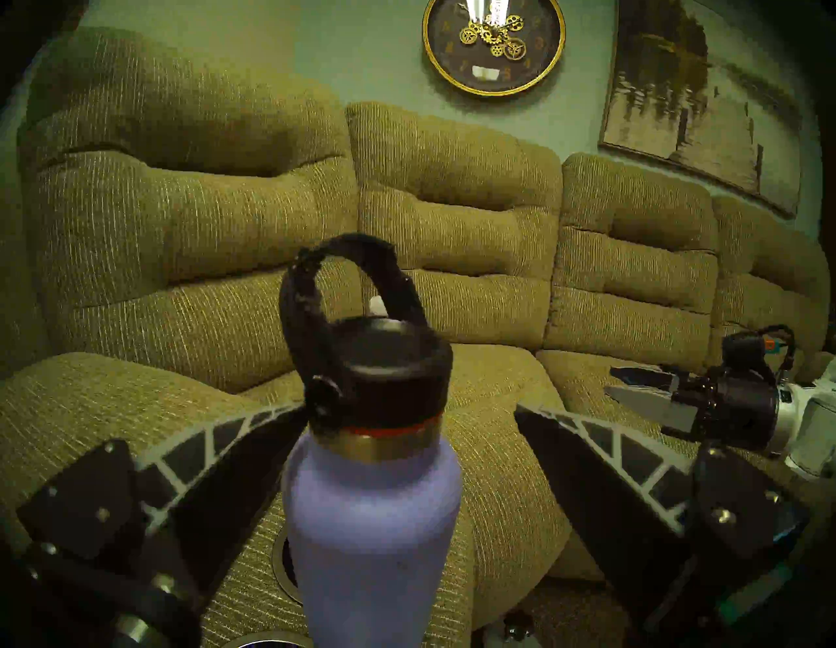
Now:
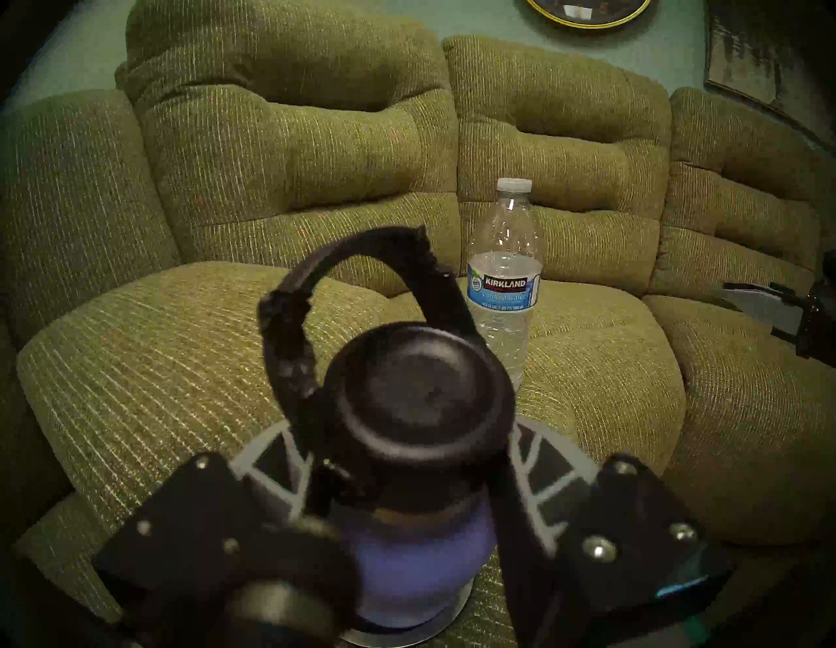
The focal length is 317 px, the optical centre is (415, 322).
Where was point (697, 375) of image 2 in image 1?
hidden
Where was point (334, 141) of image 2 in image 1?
[221, 211]
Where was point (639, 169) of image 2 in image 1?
[530, 235]
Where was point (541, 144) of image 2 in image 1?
[439, 212]
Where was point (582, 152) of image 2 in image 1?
[477, 221]
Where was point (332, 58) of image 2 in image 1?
[223, 122]
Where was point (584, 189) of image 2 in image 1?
[479, 256]
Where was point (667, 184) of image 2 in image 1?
[557, 247]
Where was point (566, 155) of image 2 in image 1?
[462, 224]
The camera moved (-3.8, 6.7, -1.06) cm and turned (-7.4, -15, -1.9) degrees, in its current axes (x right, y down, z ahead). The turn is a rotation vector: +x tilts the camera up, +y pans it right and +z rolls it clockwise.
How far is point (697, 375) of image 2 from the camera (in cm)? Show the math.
Same point in image 1: hidden, so can't triangulate
Depth by eye ≈ 49.9 cm
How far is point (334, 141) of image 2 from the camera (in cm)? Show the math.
Same point in image 1: (221, 211)
Lens distortion: too large to triangulate
Depth by eye ≈ 56.9 cm
